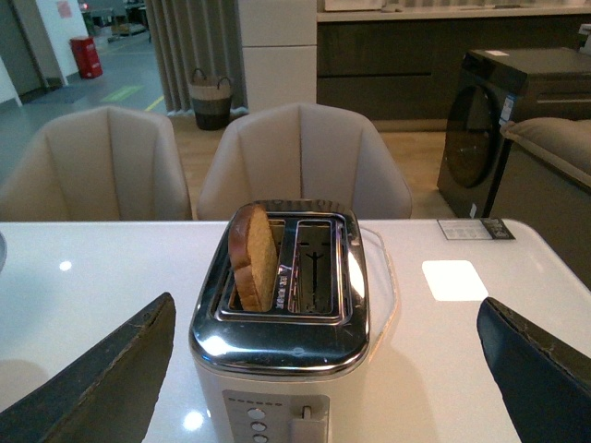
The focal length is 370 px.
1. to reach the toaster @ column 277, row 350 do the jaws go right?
No
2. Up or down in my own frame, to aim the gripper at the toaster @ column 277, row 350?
Down
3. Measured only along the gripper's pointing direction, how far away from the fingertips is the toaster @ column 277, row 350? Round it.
0.12 m
